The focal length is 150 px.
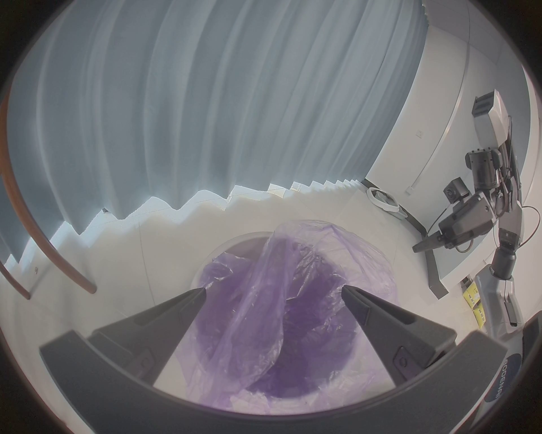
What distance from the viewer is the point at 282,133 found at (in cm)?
58.7

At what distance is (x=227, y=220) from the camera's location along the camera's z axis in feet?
1.839

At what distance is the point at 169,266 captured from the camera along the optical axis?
1.142 ft

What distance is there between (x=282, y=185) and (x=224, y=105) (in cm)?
53.1

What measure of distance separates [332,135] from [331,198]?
44.3 centimetres

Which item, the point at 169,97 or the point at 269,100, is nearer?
the point at 169,97

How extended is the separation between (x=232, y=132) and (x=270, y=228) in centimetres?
39.2

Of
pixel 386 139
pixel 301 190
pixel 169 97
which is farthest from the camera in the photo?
pixel 386 139

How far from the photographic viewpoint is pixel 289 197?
0.839 meters

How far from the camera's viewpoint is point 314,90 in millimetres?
497

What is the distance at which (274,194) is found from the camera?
2.648 ft

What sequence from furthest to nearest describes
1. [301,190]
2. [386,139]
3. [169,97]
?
1. [386,139]
2. [301,190]
3. [169,97]

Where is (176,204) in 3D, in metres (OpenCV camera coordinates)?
(-0.333, -0.044, 0.459)

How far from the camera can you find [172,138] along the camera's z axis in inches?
13.28

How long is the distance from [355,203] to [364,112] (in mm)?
710

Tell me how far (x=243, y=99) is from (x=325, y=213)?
0.703 metres

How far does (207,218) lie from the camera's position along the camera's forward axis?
530 mm

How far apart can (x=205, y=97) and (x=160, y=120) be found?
170 mm

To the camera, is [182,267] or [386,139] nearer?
[182,267]

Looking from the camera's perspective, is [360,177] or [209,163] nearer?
[209,163]

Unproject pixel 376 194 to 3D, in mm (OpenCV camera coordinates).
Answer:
(1226, -265, 1464)

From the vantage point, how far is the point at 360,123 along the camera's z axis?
82.3 centimetres

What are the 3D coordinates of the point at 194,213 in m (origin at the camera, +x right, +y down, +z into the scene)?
(-0.298, -0.016, 0.527)
